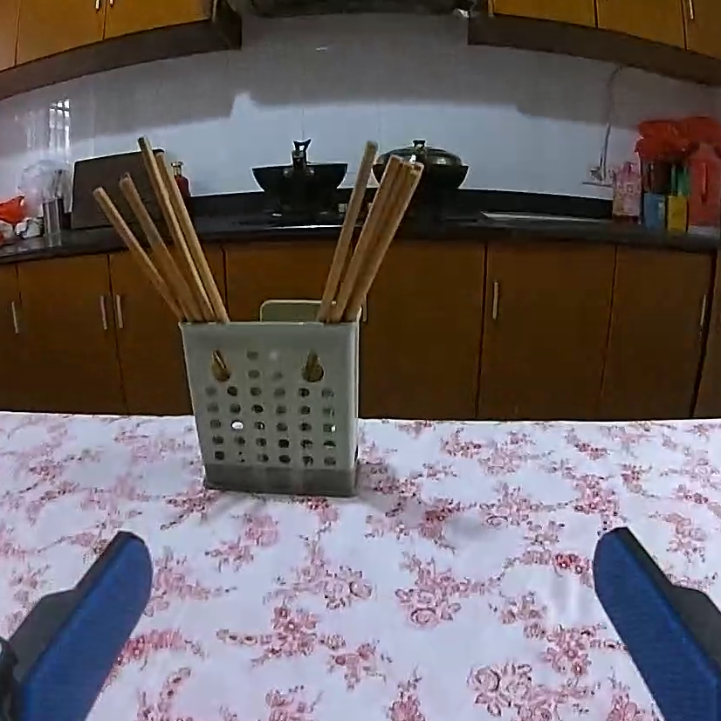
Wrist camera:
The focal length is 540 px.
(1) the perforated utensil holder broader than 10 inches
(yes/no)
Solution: No
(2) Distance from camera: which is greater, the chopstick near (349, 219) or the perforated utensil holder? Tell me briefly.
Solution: The perforated utensil holder is deeper.
